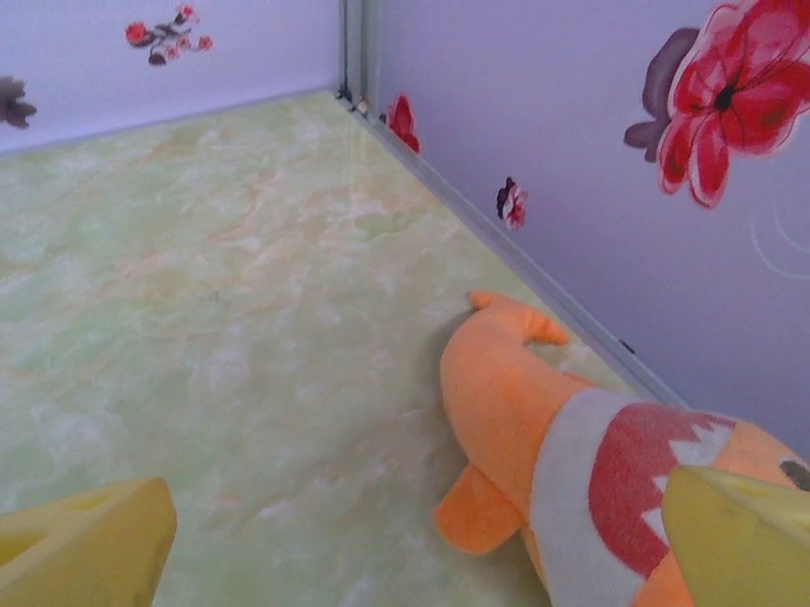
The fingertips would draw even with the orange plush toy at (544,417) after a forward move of 9cm.
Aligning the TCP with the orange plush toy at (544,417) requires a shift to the right.
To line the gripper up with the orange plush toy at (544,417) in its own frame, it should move 5cm to the right and 5cm down.
